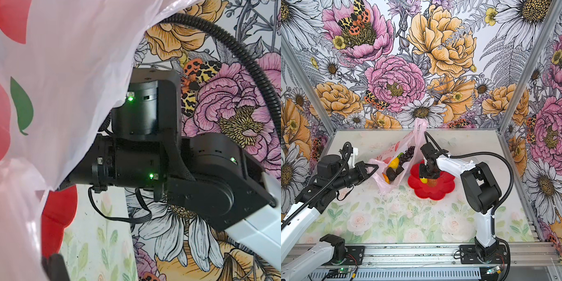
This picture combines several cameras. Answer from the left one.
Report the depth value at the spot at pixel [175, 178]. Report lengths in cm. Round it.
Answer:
~31 centimeters
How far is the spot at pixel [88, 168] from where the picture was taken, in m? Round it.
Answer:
~0.32 meters
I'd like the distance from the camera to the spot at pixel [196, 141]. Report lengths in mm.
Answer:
~339 millimeters
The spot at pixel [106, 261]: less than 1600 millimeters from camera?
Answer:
yes
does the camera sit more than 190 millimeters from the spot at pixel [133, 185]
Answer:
yes
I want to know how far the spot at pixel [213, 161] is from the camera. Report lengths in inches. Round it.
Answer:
~12 inches
